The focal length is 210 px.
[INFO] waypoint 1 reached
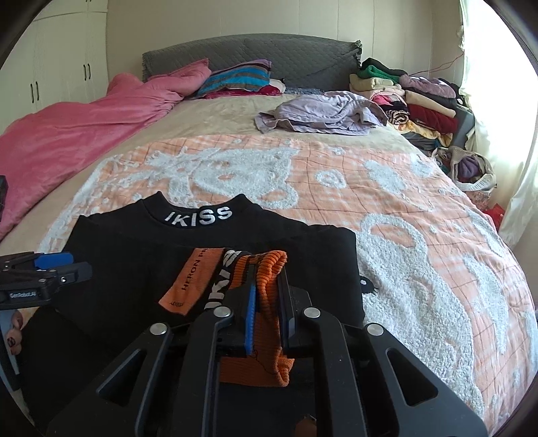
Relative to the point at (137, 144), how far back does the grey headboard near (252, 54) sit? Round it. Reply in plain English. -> Estimated 82 cm.
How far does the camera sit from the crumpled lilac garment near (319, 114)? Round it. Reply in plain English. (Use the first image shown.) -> The crumpled lilac garment near (319, 114) sits about 63 cm away.
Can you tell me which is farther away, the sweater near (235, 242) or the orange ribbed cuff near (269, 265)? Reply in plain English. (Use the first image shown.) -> That would be the sweater.
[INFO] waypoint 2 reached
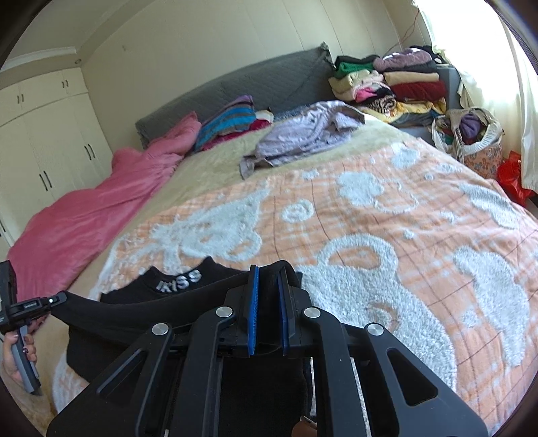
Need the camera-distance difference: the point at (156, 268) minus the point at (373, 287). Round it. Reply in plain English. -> 14 cm more distance.
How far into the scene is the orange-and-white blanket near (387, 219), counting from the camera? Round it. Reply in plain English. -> Maybe 28 cm.
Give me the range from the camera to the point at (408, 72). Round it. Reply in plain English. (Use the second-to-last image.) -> Depth: 140 cm.
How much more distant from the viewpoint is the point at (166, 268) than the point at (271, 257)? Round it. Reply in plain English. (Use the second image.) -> 6 cm, approximately.
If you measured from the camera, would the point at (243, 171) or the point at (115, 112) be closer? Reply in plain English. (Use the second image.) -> The point at (243, 171), by the look of it.
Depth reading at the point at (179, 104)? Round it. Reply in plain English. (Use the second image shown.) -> Somewhere near 175 cm.
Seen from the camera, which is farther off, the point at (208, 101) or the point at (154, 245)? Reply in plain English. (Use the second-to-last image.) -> The point at (208, 101), by depth.
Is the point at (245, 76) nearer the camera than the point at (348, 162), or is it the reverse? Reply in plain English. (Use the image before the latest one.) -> The point at (348, 162) is the nearer one.
